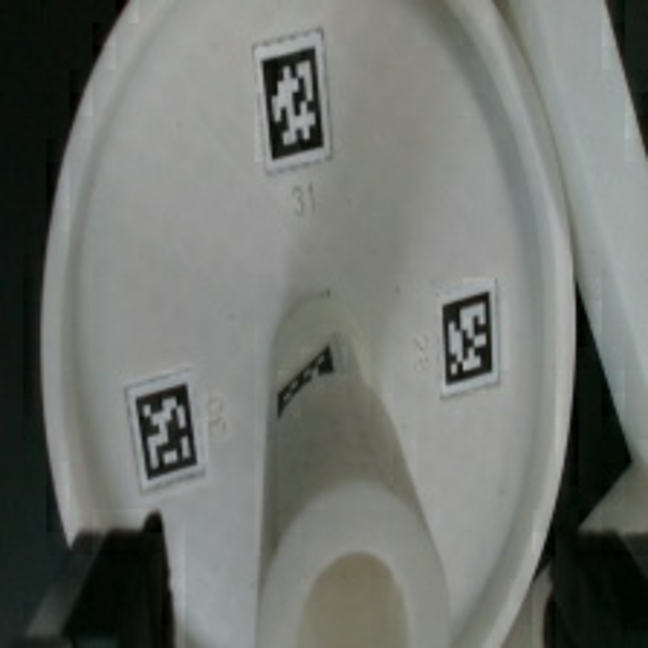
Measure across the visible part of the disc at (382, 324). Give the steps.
Real span ≈ 19.5 cm
Opposite edges: (41, 324), (574, 324)
Span in the image = 574 − 41 = 533 px
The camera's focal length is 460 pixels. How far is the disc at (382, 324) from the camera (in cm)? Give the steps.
Distance = focal length × real span ÷ span in the image = 460 × 19.5 ÷ 533 = 16.8 cm
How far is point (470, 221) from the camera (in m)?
0.179
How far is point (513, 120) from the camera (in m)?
0.169
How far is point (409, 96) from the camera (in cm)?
16.9
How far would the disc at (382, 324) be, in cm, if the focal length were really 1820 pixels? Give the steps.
Distance = focal length × real span ÷ span in the image = 1820 × 19.5 ÷ 533 = 66.6 cm
